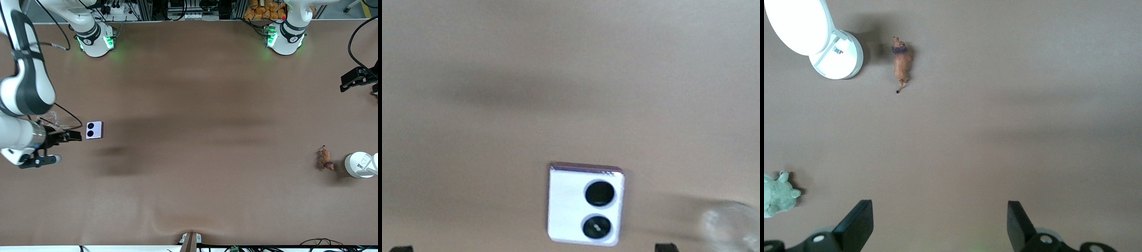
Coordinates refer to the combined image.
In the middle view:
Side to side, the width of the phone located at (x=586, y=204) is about 8 centimeters.
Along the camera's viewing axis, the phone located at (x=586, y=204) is 42 centimeters out.
